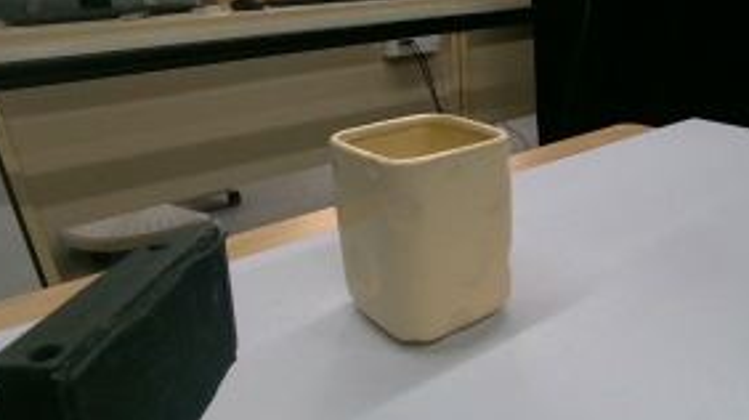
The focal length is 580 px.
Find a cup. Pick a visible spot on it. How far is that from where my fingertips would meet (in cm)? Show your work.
Where the fingertips would meet: pixel (494, 243), depth ~ 11.2 cm
Cup: pixel (423, 221), depth ~ 28.3 cm
Ahead = object depth - fingertip depth = 28.3 - 11.2 = 17.1 cm
Right of the fingertips ~ -1.8 cm
Down from the fingertips ~ 0.0 cm
Total distance = sqrt(ahead**2 + right**2 + down**2) = sqrt(17.1**2 + (-1.8)**2 + 0.0**2) = 17.2 cm
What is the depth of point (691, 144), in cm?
64.7
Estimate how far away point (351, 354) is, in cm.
31.3
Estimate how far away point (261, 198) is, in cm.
228.8
